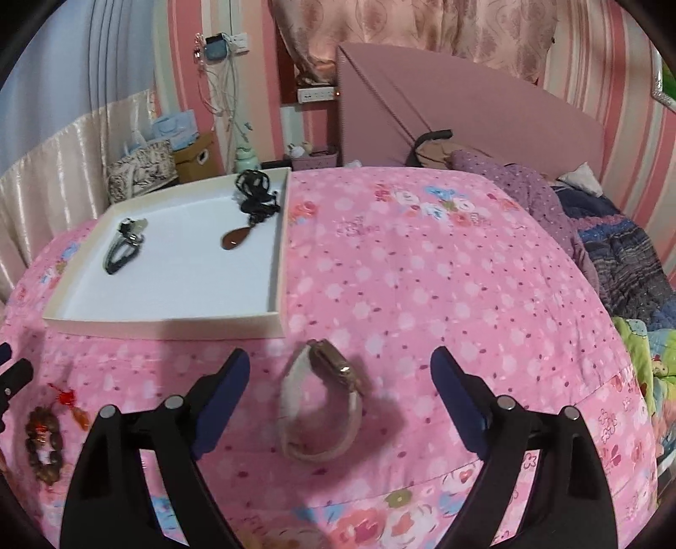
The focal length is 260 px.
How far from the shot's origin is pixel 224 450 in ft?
0.44

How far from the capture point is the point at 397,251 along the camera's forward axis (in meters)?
0.25

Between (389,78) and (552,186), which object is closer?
(389,78)

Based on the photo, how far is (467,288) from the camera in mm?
220

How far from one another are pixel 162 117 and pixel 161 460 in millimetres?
1246

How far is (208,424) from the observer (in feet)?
0.22

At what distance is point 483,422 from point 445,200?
0.32 meters

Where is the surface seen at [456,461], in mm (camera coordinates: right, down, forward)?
(76, 120, 125)

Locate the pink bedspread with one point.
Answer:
[423,275]

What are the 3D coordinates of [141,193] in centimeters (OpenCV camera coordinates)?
(-61.4, -26.1, 61.0)

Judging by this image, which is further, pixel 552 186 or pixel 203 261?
pixel 552 186

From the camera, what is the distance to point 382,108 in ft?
2.77

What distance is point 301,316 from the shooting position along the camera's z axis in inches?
8.29

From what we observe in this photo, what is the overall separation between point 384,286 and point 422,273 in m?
0.04

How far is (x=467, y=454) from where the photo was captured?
127mm

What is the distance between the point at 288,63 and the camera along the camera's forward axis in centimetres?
75.8

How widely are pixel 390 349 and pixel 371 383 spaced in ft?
0.10

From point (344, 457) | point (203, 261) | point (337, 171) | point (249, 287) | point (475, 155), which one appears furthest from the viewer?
point (475, 155)
